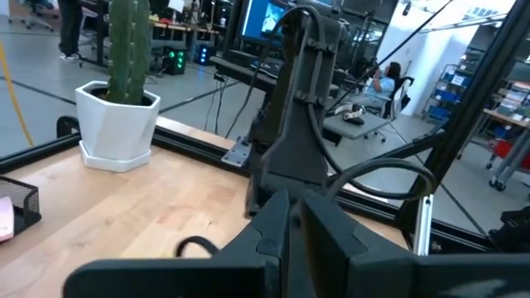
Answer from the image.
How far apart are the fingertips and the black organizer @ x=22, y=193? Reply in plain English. The black organizer lies roughly 16.4 in from the fingertips.
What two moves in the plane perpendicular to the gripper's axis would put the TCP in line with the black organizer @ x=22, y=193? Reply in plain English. The sideways and vertical offset from the gripper's axis to the black organizer @ x=22, y=193 is 13.3 in to the left and 4.6 in down.
